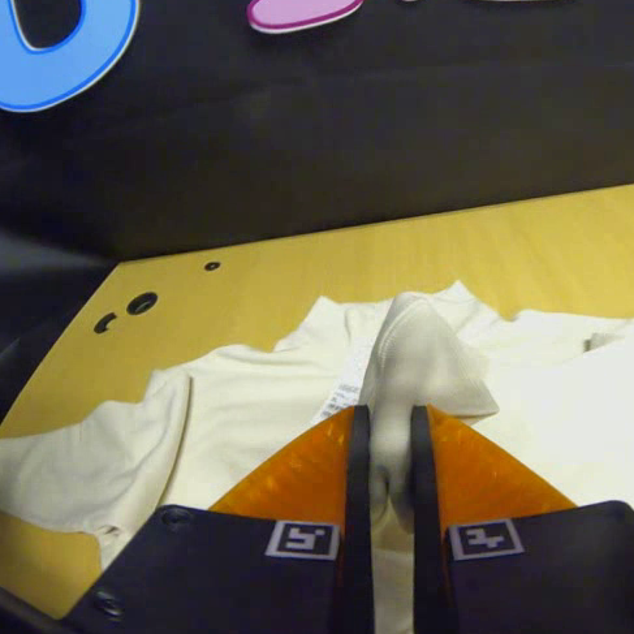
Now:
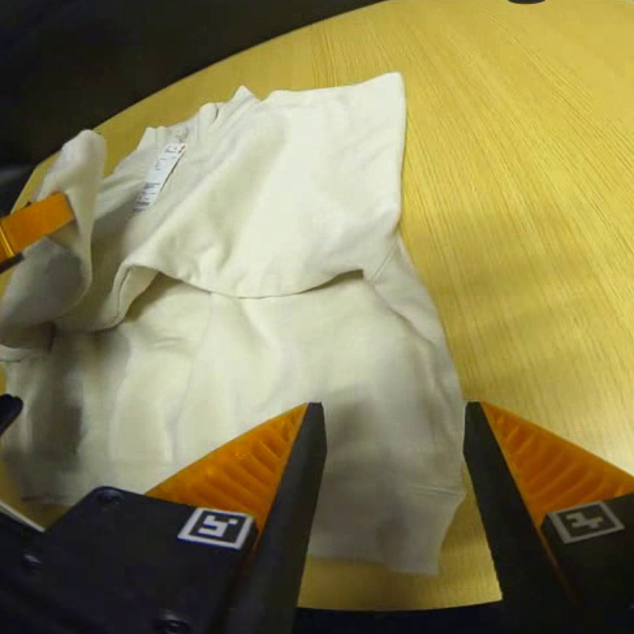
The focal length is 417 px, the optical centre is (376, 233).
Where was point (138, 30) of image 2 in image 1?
[323, 159]
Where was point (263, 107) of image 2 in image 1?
[523, 326]
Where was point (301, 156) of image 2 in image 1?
[592, 407]
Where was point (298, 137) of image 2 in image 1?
[580, 379]
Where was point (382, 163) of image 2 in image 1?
out of view
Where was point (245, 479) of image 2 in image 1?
on the gripper
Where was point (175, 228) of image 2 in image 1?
hidden
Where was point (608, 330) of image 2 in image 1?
out of view
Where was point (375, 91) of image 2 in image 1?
out of view
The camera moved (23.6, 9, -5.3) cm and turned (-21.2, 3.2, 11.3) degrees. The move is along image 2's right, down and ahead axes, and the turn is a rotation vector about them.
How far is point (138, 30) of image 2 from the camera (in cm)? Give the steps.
Match in image 1: (323, 159)
Lens distortion: too large to triangulate
Depth by eye: about 49.6 cm
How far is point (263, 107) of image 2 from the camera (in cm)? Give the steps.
Match in image 1: (523, 326)
Lens distortion: too large to triangulate
Depth by eye: about 41.8 cm
